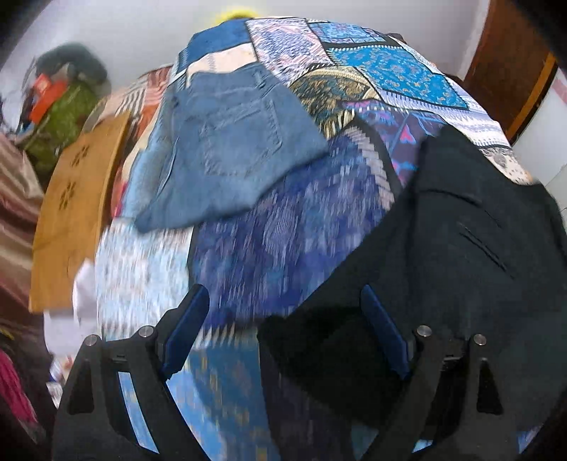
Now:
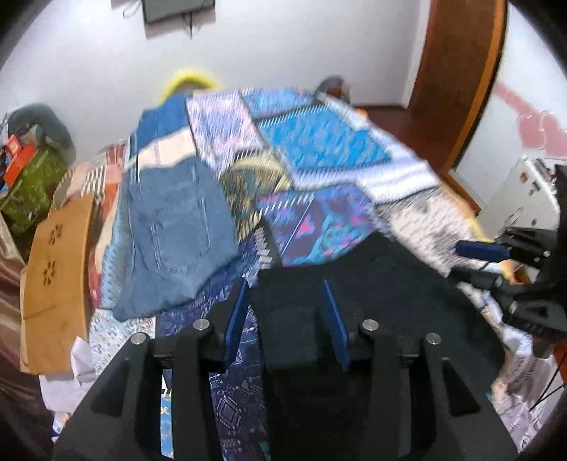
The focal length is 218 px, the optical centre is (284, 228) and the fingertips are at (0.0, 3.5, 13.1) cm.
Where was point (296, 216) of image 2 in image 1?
[396, 122]
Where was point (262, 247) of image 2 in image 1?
[364, 141]
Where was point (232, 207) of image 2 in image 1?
[311, 108]
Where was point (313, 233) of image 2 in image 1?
[415, 145]
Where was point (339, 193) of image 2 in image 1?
[430, 119]
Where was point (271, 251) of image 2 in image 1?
[376, 147]
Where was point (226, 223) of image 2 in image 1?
[305, 121]
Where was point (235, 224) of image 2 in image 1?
[316, 123]
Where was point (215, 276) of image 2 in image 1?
[293, 173]
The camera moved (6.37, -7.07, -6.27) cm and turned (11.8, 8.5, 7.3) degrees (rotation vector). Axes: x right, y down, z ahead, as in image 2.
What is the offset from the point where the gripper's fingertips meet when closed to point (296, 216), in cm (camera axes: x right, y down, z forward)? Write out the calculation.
Match in image 1: (396, 122)
Lens distortion: too large to triangulate
Depth by eye: about 29.7 cm
Right of the camera = (x - centre x) * depth / focal length = (296 - 284) * 29.7 / 218 = 1.6 cm
Down from the camera = (y - centre y) * depth / focal length = (216 - 228) * 29.7 / 218 = -1.6 cm
Offset = (right, down, depth) - fingertips = (1.6, -1.6, 29.7) - (0.0, 3.5, 13.1) = (1.6, -5.1, 16.6) cm
Between the fingers? no
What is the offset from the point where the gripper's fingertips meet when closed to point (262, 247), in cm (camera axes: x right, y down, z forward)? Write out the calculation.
Match in image 1: (364, 141)
Lens distortion: too large to triangulate
Depth by eye: about 26.6 cm
Right of the camera = (x - centre x) * depth / focal length = (262 - 284) * 26.6 / 218 = -2.7 cm
Down from the camera = (y - centre y) * depth / focal length = (247 - 228) * 26.6 / 218 = 2.3 cm
Offset = (right, down, depth) - fingertips = (-2.7, 2.3, 26.6) - (0.0, 3.5, 13.1) = (-2.7, -1.2, 13.5) cm
Between the fingers? no
